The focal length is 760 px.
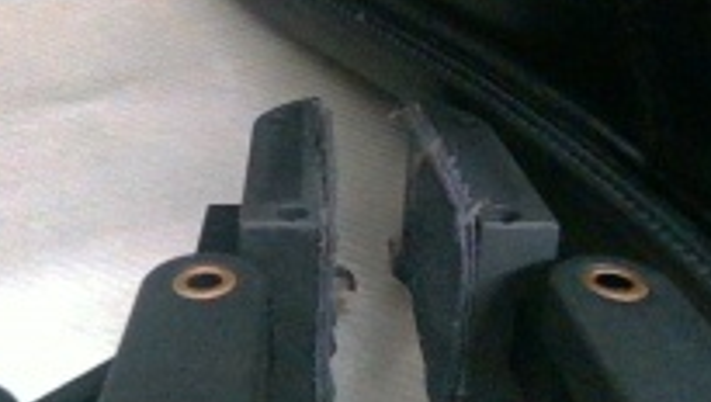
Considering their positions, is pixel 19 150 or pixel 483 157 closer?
pixel 483 157

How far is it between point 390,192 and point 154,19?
0.187ft

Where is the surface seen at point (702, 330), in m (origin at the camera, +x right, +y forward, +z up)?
(0.029, 0.067, -0.011)

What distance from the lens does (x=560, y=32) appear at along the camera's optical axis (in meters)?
0.09

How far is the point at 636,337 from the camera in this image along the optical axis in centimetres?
6.6

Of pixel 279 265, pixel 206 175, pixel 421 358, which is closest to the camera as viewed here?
pixel 279 265

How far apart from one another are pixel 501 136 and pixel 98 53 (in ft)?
0.23

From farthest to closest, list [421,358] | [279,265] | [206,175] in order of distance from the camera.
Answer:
[206,175] > [421,358] > [279,265]

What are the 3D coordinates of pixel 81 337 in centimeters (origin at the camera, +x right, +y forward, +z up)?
(-3.8, 10.4, -1.9)

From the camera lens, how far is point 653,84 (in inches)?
3.24

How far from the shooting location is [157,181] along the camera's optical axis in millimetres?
116

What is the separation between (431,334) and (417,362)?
0.42 inches

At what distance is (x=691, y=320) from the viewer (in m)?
0.07

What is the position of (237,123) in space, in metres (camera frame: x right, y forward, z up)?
(-0.020, 0.123, 0.013)

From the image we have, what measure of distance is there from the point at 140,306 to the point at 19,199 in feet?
0.19

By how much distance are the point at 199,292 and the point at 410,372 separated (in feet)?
0.13

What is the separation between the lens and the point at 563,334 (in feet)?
0.23

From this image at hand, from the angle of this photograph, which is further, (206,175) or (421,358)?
(206,175)

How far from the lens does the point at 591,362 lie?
64 millimetres

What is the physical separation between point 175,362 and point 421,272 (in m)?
0.04

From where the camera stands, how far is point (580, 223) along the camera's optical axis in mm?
92

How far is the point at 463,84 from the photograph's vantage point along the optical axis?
94 millimetres
